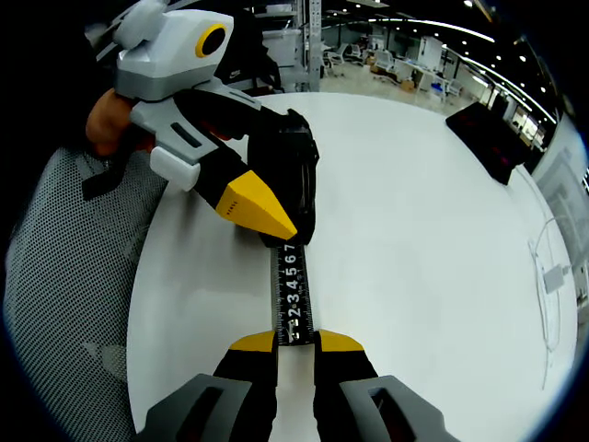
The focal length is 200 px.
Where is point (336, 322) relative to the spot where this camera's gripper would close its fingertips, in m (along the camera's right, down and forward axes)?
(0.027, 0.005, 0.007)

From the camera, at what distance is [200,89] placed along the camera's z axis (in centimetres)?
12.7

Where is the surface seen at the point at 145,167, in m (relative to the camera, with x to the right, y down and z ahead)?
(-0.213, -0.095, 0.206)

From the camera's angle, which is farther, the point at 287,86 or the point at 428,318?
the point at 287,86

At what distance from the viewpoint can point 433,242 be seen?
0.538 feet

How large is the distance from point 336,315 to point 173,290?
0.143 meters

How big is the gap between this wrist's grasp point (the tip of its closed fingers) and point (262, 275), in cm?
5.1

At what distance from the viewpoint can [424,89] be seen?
2367 millimetres

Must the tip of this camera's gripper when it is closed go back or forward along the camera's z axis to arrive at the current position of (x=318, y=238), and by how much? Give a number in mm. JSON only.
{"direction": "forward", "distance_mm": 46}

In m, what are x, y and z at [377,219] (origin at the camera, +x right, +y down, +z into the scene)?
(0.081, -0.014, 0.180)

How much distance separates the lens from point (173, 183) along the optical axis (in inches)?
8.88

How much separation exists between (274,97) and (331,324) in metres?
0.466

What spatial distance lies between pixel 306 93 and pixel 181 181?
0.430 meters

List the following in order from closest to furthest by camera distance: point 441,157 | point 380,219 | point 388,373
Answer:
point 388,373 → point 380,219 → point 441,157

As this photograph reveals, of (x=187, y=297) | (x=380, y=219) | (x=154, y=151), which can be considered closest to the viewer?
(x=154, y=151)

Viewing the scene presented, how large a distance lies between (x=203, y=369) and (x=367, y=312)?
137mm

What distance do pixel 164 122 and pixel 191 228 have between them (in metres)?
0.117

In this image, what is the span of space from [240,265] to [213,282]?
28 millimetres

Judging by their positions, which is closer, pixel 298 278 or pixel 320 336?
pixel 320 336

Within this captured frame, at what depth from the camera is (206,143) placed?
0.104m

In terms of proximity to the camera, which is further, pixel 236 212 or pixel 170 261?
pixel 170 261

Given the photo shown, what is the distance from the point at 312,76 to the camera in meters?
0.676

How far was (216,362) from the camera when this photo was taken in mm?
116

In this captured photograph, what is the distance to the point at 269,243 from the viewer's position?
0.159m

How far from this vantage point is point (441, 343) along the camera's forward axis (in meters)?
0.112

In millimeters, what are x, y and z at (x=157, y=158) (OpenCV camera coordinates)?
(-82, -45, 89)

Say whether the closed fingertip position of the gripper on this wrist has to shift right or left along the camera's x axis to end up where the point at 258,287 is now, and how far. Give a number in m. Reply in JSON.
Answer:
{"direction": "left", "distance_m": 0.034}
